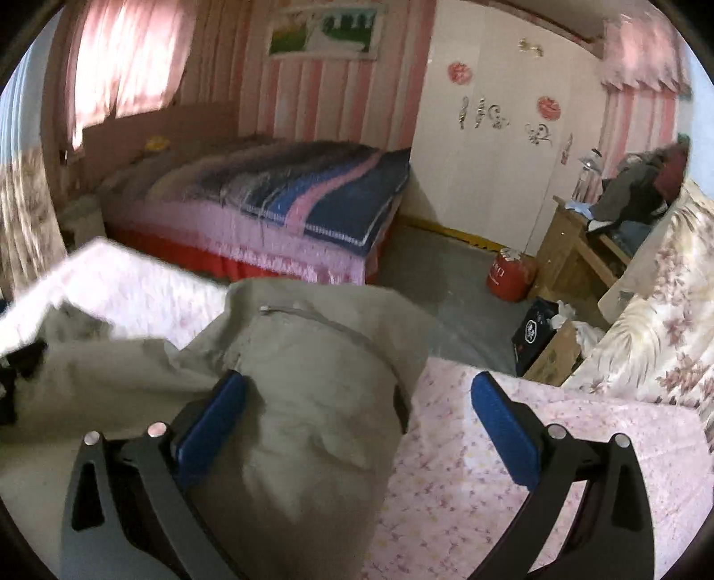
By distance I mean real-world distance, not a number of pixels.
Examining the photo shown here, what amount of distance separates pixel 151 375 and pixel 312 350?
0.094 metres

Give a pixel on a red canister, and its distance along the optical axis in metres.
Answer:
(508,276), 1.524 metres

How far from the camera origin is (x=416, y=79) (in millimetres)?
1982

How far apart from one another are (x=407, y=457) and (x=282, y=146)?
237.8 centimetres

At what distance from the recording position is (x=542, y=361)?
0.969 m

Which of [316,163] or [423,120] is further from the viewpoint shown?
[423,120]

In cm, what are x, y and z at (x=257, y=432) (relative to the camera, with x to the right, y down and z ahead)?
(-3.9, 5.5, 9.2)

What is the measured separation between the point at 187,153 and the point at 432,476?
2373mm

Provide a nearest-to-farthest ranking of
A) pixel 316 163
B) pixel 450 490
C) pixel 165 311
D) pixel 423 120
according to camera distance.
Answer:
pixel 450 490
pixel 165 311
pixel 316 163
pixel 423 120

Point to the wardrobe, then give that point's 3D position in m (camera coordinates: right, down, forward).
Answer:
[490,125], at (1.009, -1.281, 1.633)

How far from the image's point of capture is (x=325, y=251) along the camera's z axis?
1.005 meters

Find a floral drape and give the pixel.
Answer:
(661, 339)

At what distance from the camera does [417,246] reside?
1986mm

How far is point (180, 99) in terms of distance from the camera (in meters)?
1.765

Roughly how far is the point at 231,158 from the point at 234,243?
84.4 centimetres

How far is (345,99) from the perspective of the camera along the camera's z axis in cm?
227.1

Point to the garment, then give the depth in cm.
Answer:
(312,393), 10.2 cm

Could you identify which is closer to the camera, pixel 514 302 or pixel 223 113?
pixel 514 302

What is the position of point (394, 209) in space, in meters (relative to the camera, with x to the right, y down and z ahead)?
(0.185, -0.431, 1.351)

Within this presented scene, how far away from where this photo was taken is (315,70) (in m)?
2.127

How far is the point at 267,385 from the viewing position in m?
0.107
